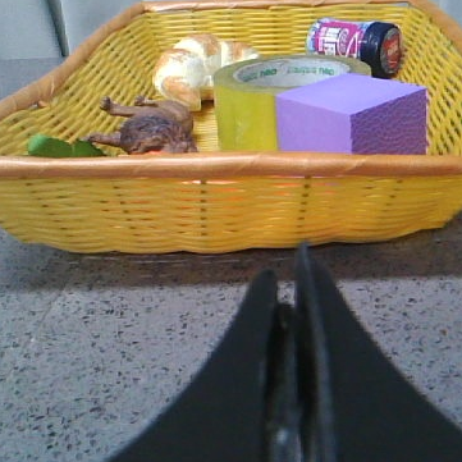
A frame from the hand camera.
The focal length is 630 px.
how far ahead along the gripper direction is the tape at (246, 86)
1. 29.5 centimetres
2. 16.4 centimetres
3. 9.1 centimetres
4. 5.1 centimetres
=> 1
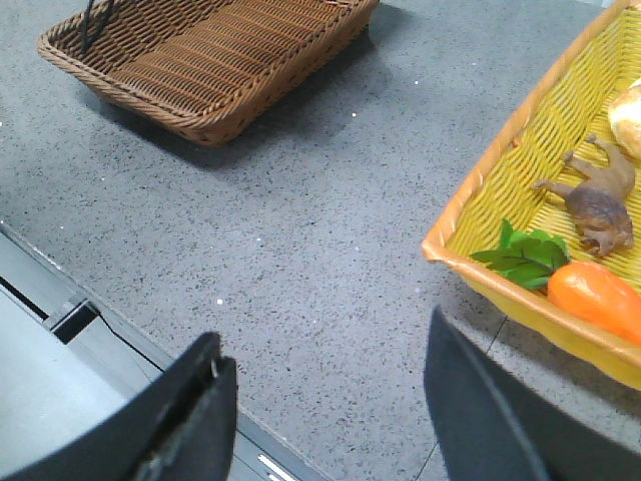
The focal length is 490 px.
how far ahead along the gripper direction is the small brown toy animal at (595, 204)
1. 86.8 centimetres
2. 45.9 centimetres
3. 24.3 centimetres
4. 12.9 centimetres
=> 3
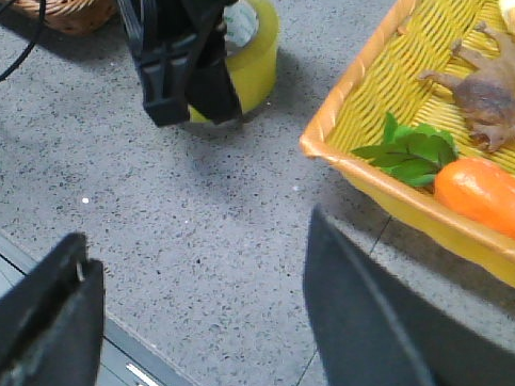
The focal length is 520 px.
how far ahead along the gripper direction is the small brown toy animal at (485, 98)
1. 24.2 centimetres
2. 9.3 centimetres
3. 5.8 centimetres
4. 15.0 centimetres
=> 1
